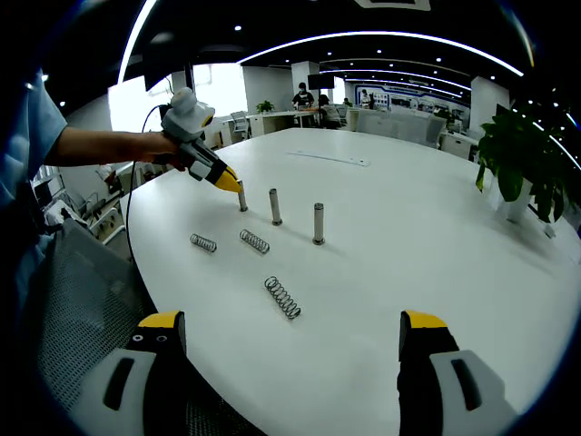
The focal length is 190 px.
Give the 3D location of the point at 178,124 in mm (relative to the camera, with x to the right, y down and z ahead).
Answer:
(-168, -145, 213)

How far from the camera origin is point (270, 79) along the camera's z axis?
4584mm

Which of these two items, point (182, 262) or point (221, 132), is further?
point (221, 132)

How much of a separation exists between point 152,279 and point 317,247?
0.245 meters

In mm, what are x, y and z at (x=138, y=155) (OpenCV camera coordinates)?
(-245, -109, 213)

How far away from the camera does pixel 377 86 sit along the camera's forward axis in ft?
16.667

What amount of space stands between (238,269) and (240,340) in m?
0.096

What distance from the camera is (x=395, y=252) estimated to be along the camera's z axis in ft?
0.764

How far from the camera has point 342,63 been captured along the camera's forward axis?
4.492 meters

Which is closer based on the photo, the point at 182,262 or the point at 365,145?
the point at 182,262

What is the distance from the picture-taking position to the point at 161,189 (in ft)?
1.701

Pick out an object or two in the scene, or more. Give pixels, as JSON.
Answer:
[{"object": "mesh chair", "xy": [81, 300]}]

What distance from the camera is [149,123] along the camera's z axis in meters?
2.821

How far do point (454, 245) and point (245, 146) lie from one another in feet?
2.915

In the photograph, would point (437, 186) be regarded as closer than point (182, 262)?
No

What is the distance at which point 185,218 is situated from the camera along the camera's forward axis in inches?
13.69

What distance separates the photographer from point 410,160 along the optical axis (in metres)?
0.565

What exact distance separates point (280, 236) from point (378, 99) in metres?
7.330
